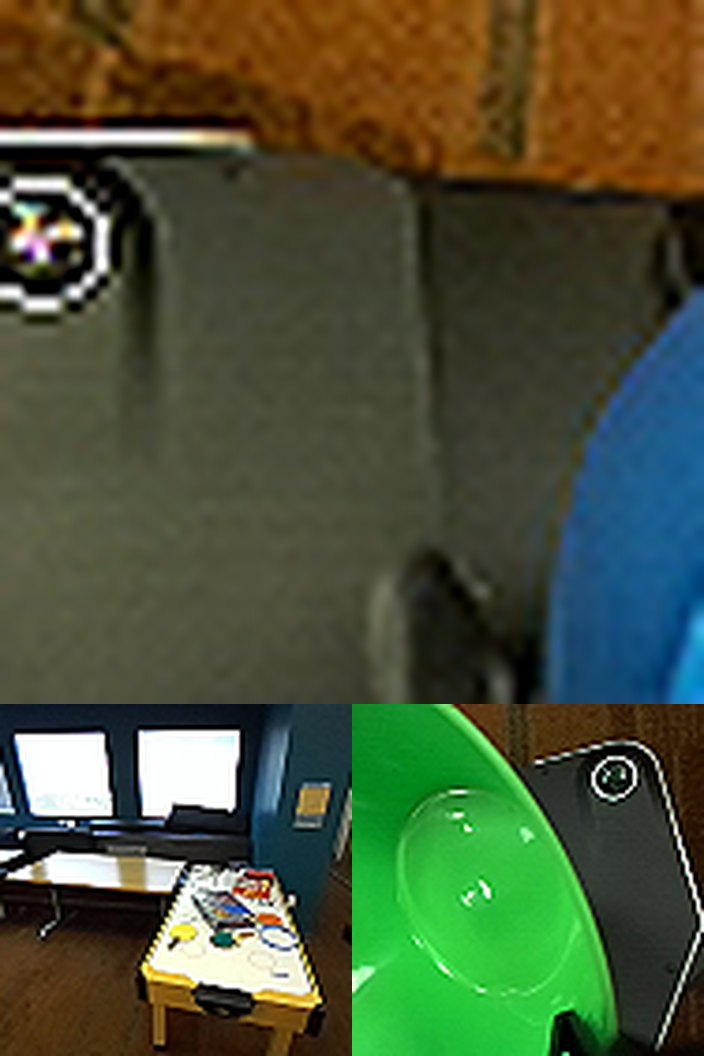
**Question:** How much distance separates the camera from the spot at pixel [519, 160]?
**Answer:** 89 centimetres.

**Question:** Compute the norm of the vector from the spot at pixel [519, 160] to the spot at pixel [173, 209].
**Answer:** 50 centimetres.

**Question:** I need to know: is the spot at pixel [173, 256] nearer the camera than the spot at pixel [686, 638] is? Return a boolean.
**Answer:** False

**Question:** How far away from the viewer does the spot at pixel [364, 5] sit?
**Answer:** 85 centimetres.

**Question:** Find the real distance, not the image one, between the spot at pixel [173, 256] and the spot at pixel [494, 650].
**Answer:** 22 centimetres.

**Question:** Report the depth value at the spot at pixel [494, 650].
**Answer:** 47 centimetres.

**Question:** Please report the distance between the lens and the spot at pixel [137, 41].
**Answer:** 77 centimetres.

